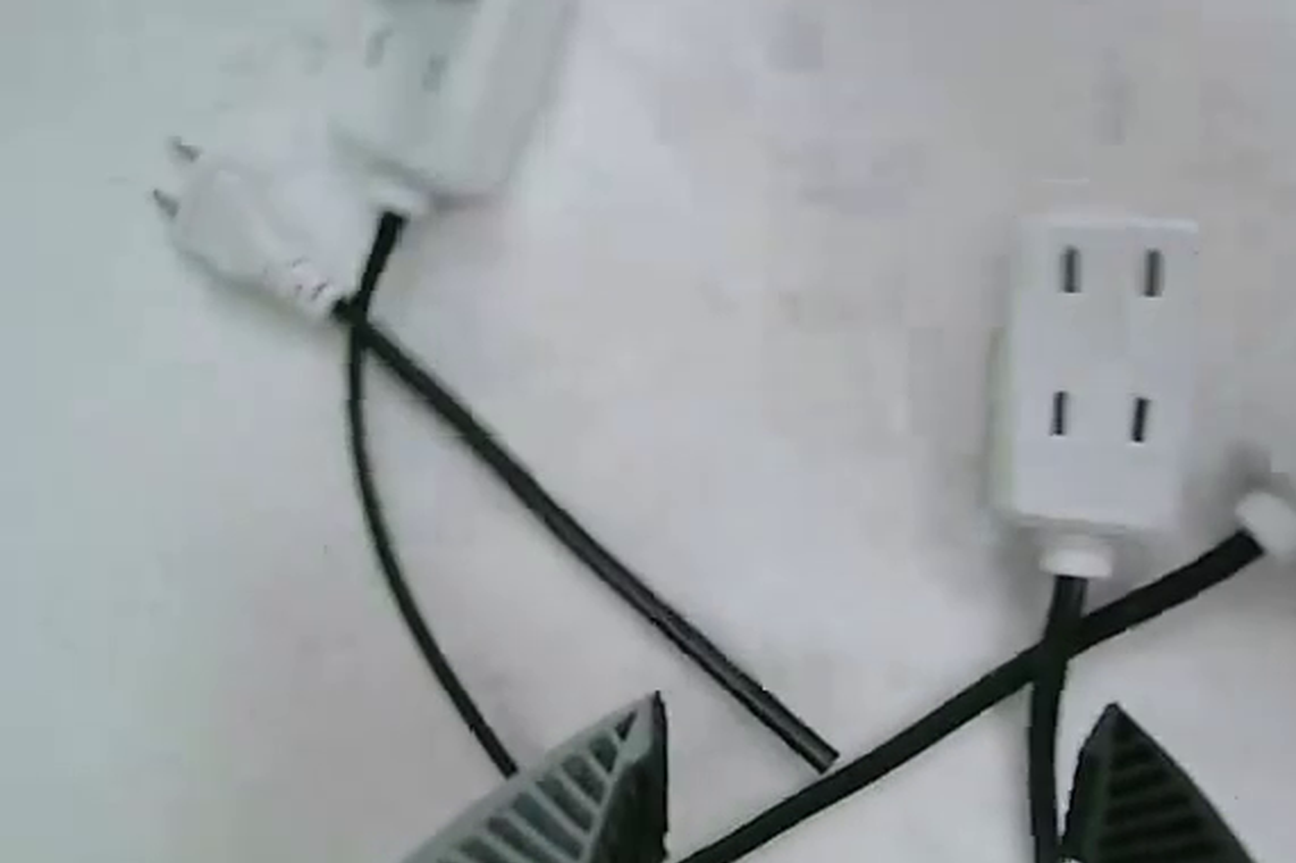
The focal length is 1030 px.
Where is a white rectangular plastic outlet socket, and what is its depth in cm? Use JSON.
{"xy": [1101, 364], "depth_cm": 15.9}
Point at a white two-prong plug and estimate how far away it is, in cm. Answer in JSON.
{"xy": [248, 214], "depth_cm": 18.9}
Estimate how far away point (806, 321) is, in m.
0.172
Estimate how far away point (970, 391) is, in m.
0.169
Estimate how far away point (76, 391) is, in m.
0.202
